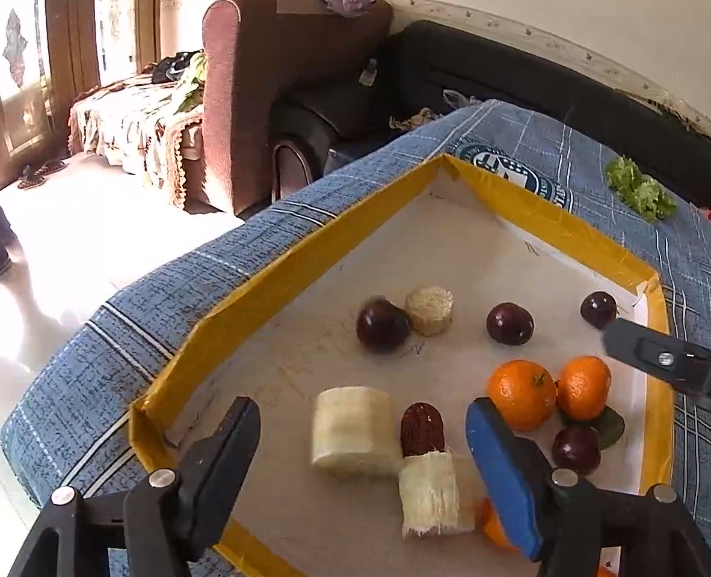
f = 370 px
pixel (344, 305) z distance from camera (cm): 21.4
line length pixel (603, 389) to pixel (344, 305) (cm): 15.5
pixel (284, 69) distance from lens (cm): 115.0
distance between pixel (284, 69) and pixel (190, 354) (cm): 131.2
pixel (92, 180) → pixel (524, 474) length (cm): 232.5
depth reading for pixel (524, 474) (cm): 7.2
